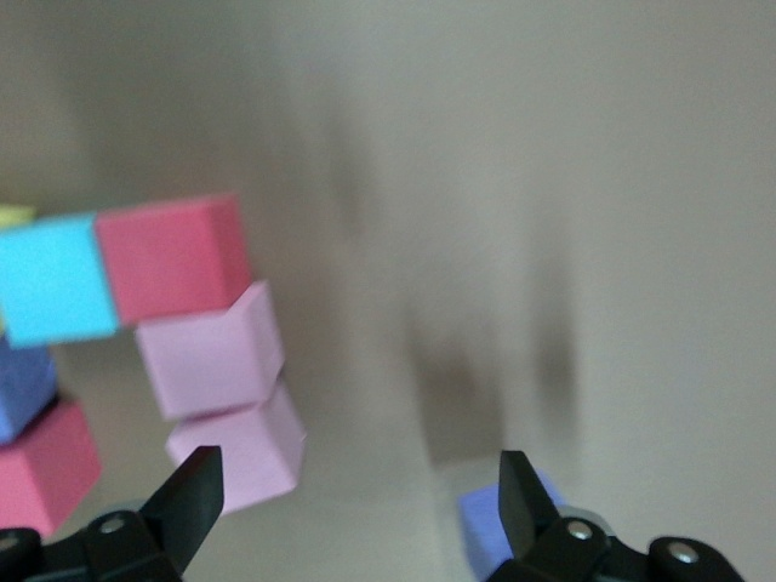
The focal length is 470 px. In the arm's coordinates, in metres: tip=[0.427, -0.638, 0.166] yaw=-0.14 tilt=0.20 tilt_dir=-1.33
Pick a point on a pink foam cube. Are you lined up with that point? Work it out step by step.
Pink foam cube: pixel (260, 439)
Spot straight below the gripper: (358, 319)
Offset right in the picture ≈ -0.062 m
Offset up in the picture ≈ -0.055 m
Picture right, in the arm's axes = (cos(yaw), sin(yaw)) = (cos(-0.14), sin(-0.14)) = (0.990, -0.140)
Picture up, in the arm's axes = (-sin(yaw), cos(yaw)) = (0.140, 0.990)
Move = offset right × picture right + offset up × picture up = -0.062 × (0.990, -0.140) + (-0.055) × (0.140, 0.990) = (-0.069, -0.046) m
Target = tip + move = (0.427, -0.638) + (-0.069, -0.046) = (0.358, -0.684) m
Length of the move = √((-0.069)² + (-0.046)²) = 0.083 m
Lined up (within 0.02 m)? 0.083 ≥ 0.02, so no
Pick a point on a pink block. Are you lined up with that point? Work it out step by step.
Pink block: pixel (216, 360)
Spot straight below the gripper: (358, 319)
Offset right in the picture ≈ -0.082 m
Offset up in the picture ≈ -0.001 m
Picture right, in the arm's axes = (cos(yaw), sin(yaw)) = (cos(-0.14), sin(-0.14)) = (0.990, -0.140)
Picture up, in the arm's axes = (-sin(yaw), cos(yaw)) = (0.140, 0.990)
Move = offset right × picture right + offset up × picture up = -0.082 × (0.990, -0.140) + (-0.001) × (0.140, 0.990) = (-0.081, 0.010) m
Target = tip + move = (0.427, -0.638) + (-0.081, 0.010) = (0.346, -0.628) m
Length of the move = √((-0.081)² + 0.010²) = 0.082 m
Lined up (within 0.02 m)? 0.082 ≥ 0.02, so no
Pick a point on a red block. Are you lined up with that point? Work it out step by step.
Red block: pixel (176, 255)
Spot straight below the gripper: (358, 319)
Offset right in the picture ≈ -0.095 m
Offset up in the picture ≈ 0.060 m
Picture right, in the arm's axes = (cos(yaw), sin(yaw)) = (cos(-0.14), sin(-0.14)) = (0.990, -0.140)
Picture up, in the arm's axes = (-sin(yaw), cos(yaw)) = (0.140, 0.990)
Move = offset right × picture right + offset up × picture up = -0.095 × (0.990, -0.140) + 0.060 × (0.140, 0.990) = (-0.086, 0.073) m
Target = tip + move = (0.427, -0.638) + (-0.086, 0.073) = (0.341, -0.565) m
Length of the move = √((-0.086)² + 0.073²) = 0.113 m
Lined up (within 0.02 m)? 0.113 ≥ 0.02, so no
